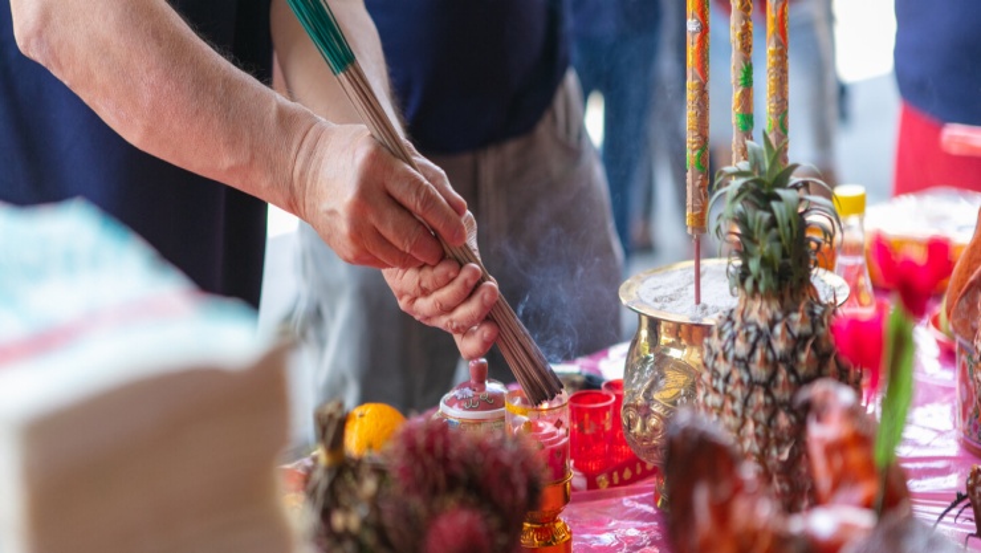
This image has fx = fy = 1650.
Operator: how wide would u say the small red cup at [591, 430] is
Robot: 0.03 m.
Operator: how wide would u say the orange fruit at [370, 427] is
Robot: 0.05 m.
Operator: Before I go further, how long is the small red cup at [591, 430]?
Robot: 0.07 m.
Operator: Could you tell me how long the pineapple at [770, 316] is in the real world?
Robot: 0.24 m.
